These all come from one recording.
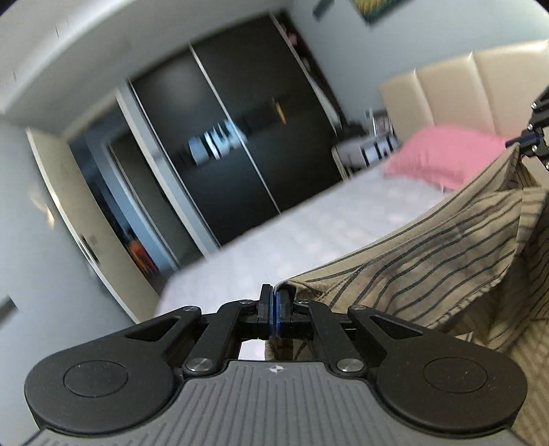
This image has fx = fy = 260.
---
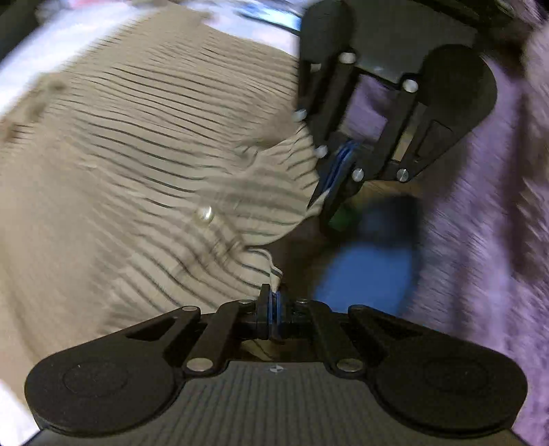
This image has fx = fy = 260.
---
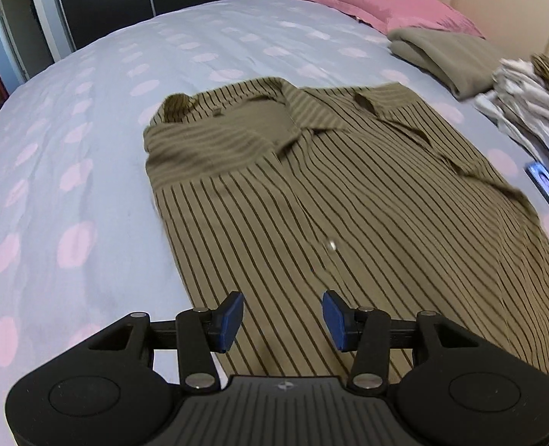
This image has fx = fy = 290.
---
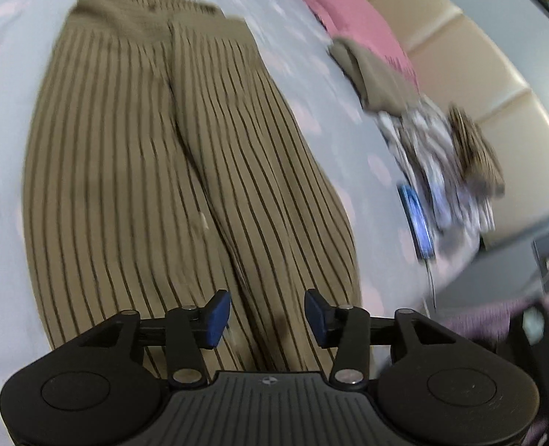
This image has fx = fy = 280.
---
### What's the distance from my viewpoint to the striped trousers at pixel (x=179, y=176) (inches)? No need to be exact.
Approx. 8 inches

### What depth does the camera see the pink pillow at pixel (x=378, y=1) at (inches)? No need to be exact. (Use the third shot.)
Approx. 28 inches

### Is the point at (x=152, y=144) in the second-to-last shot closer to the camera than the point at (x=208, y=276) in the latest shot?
No

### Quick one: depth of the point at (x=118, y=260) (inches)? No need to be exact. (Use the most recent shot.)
Approx. 6 inches

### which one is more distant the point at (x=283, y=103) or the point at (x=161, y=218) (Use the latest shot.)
The point at (x=283, y=103)

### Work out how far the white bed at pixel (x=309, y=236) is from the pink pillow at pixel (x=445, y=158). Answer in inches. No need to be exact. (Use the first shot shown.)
Approx. 27 inches

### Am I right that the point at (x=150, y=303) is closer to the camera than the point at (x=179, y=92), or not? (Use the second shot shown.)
Yes

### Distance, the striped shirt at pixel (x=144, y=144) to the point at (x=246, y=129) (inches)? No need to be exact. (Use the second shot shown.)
Approx. 4 inches

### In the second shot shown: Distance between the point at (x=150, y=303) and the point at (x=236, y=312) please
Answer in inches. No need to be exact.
Approx. 4 inches

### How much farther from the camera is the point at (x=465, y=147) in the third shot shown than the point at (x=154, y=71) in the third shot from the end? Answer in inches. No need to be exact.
3 inches

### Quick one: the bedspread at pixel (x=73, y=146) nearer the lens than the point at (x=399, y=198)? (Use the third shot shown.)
No

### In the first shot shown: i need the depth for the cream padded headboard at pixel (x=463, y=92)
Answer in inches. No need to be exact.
Approx. 32 inches

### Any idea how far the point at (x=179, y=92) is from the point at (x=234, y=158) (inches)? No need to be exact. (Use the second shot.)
Approx. 5 inches

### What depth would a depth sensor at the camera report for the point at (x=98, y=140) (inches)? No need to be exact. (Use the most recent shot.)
Approx. 7 inches

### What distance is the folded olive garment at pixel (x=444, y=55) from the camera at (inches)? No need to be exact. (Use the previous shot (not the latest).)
Approx. 18 inches

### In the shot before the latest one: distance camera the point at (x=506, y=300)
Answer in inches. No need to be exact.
Approx. 8 inches

